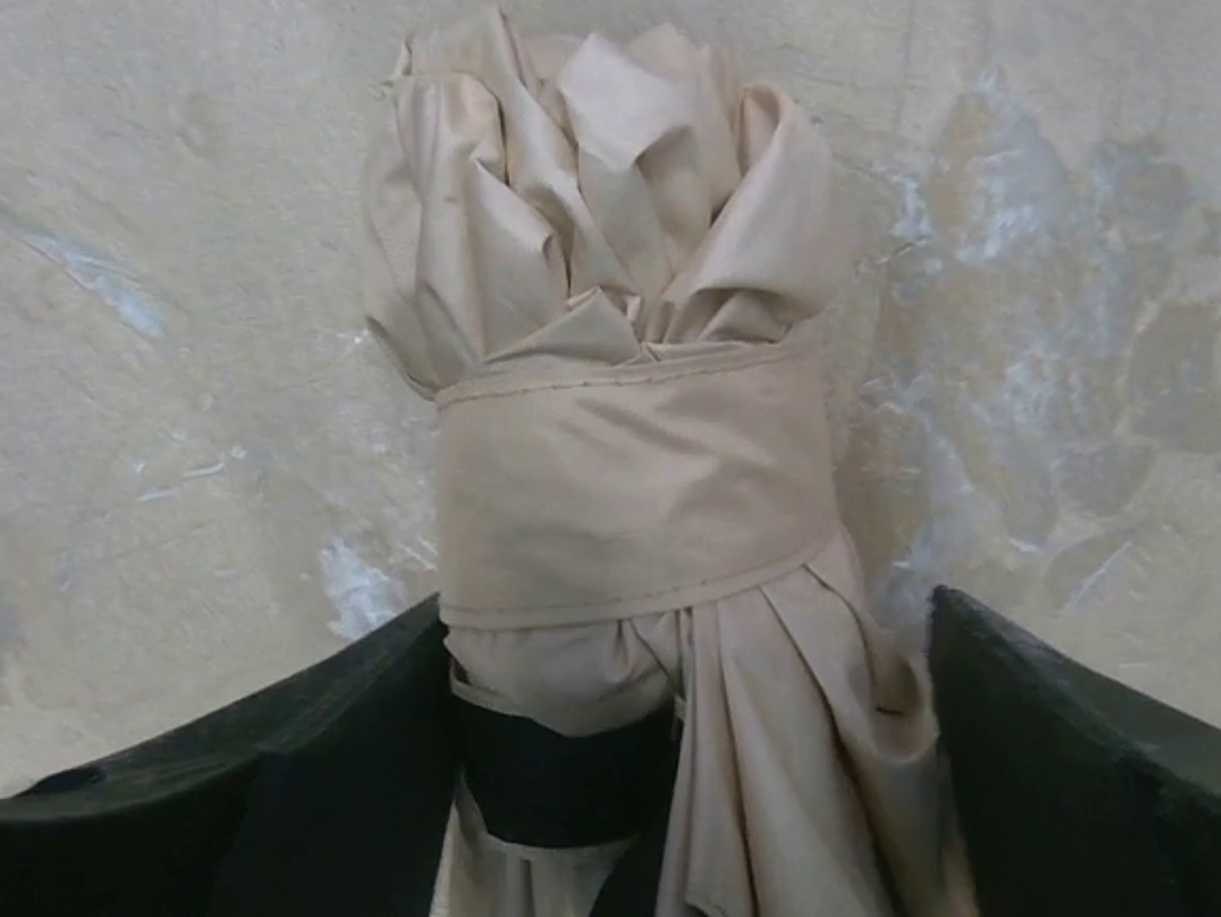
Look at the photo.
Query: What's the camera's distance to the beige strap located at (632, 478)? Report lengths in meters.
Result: Approximately 0.105m.
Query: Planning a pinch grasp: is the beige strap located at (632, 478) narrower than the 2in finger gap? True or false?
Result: True.
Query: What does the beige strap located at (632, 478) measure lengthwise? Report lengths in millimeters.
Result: Approximately 50mm.
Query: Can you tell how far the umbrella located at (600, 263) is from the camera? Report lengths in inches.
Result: Approximately 3.9in.
